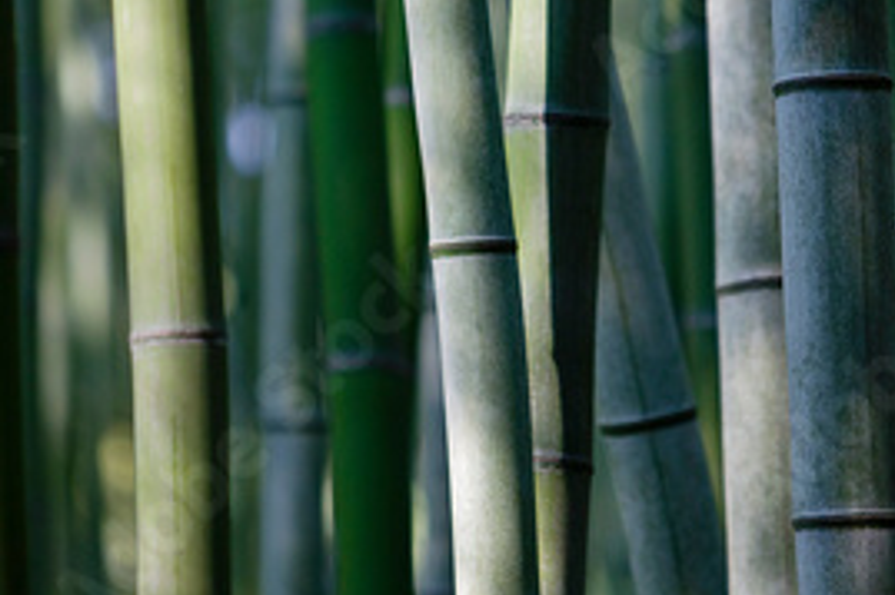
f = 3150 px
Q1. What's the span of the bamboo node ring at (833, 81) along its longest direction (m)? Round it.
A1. 0.1 metres

